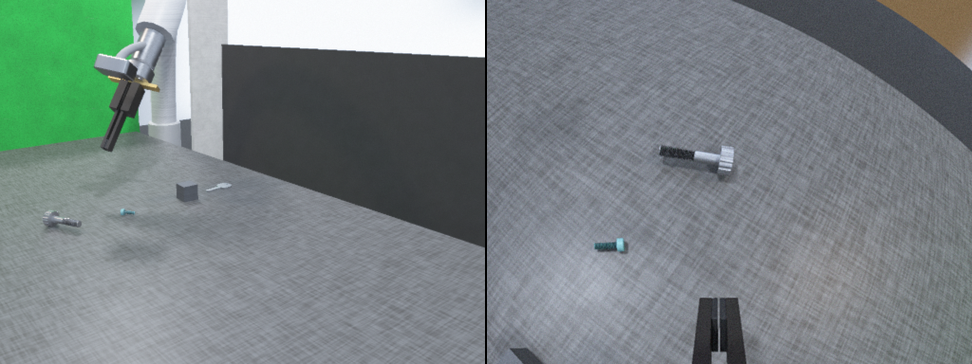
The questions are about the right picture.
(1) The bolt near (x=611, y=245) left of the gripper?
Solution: Yes
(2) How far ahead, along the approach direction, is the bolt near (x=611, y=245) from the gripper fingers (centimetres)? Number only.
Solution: 8.7
